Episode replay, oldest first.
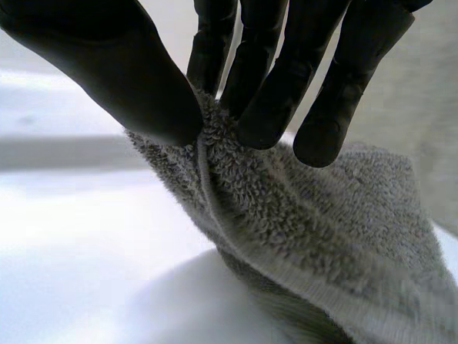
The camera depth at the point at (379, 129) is 24.5 inches.
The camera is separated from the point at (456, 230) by 21.4 inches.
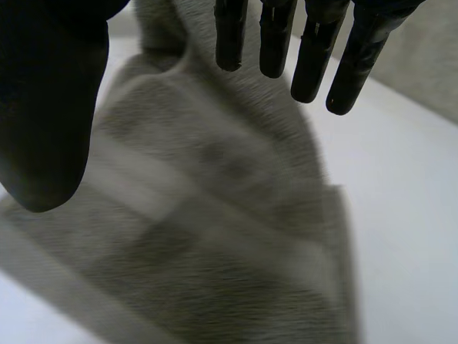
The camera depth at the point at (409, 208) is 16.1 inches.
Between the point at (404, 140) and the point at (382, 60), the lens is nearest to the point at (404, 140).
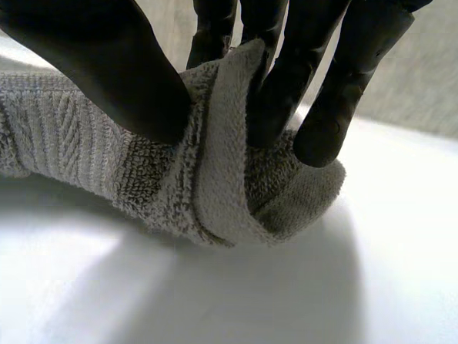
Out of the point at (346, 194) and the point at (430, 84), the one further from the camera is the point at (430, 84).
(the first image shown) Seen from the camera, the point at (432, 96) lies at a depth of 21.6 inches.
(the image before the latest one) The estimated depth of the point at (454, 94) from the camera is 23.2 inches.
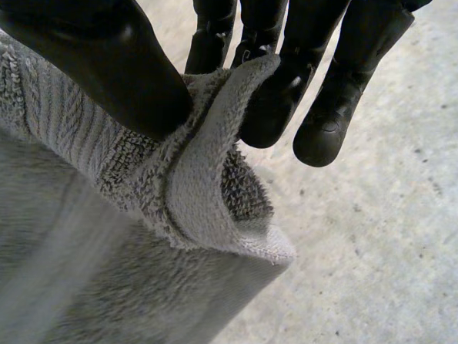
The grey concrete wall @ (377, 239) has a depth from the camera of 22.7 inches.
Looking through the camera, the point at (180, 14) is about 25.5 inches away.
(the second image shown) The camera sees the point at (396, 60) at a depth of 24.9 inches.
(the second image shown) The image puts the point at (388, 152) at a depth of 18.9 inches.
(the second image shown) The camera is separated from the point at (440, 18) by 22.3 inches.
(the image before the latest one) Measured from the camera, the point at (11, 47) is 23.9 inches away.
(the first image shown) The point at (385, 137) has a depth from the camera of 24.2 inches.
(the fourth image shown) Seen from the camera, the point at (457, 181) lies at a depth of 24.4 inches.
